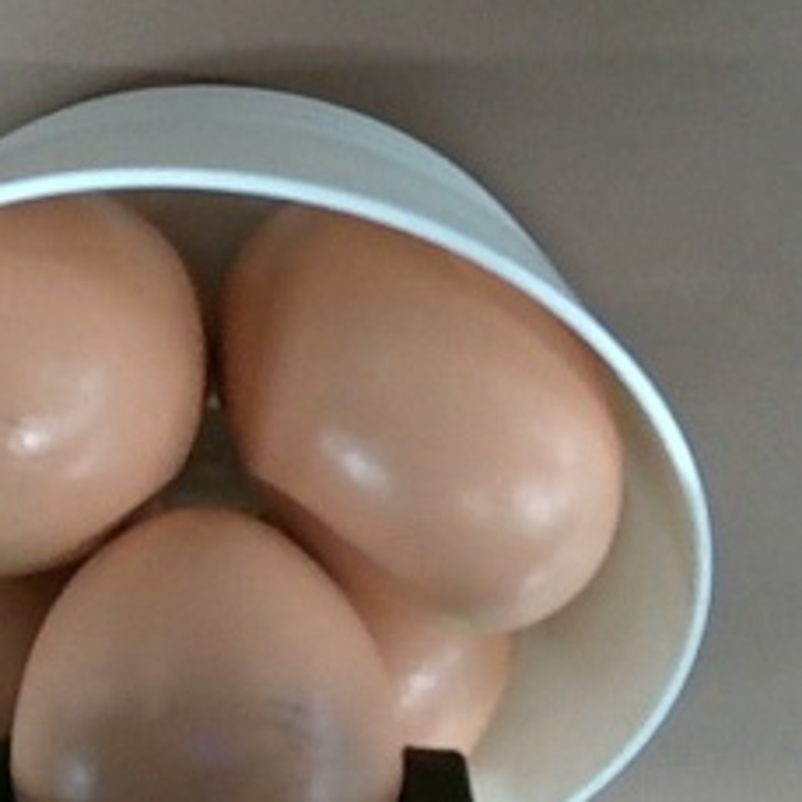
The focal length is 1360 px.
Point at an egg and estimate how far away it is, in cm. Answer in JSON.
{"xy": [204, 754], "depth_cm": 13.3}
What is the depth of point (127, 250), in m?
0.152
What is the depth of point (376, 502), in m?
0.149
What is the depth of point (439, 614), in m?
0.157
